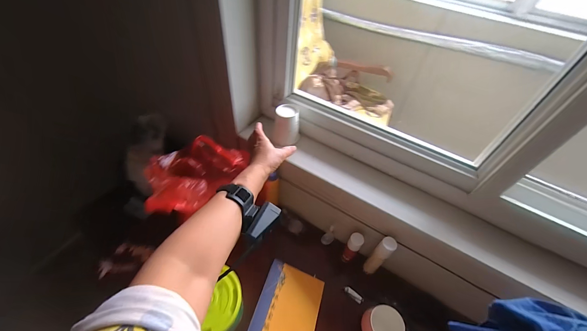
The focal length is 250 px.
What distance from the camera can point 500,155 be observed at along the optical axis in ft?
1.545

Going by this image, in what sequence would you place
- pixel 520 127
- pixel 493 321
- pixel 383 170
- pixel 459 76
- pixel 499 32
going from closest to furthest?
1. pixel 493 321
2. pixel 520 127
3. pixel 383 170
4. pixel 499 32
5. pixel 459 76

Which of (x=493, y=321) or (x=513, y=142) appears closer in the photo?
(x=493, y=321)

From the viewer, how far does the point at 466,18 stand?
1.457m

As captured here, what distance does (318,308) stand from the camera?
1.929 ft

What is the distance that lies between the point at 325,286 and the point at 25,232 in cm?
108.8

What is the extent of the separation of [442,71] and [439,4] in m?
0.407

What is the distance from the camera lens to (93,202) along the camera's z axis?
1.034m

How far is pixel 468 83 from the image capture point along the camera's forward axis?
1.534 metres

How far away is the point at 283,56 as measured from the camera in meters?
0.614

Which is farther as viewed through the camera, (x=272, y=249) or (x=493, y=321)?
(x=272, y=249)

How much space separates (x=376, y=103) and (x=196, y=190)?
1498mm

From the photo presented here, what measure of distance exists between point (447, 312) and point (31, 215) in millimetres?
1336

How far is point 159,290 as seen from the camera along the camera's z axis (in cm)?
22.4

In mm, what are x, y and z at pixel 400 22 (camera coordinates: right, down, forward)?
(730, -977, 1717)

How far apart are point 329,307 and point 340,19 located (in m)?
1.775

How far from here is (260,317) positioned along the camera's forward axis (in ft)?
1.775

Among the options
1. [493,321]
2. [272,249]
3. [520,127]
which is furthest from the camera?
[272,249]

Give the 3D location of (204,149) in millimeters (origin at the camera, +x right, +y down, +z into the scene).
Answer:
(-213, -38, 601)

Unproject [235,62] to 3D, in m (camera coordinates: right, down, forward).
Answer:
(-0.128, -0.227, 0.555)

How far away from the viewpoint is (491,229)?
556mm

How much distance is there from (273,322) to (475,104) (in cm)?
167.7
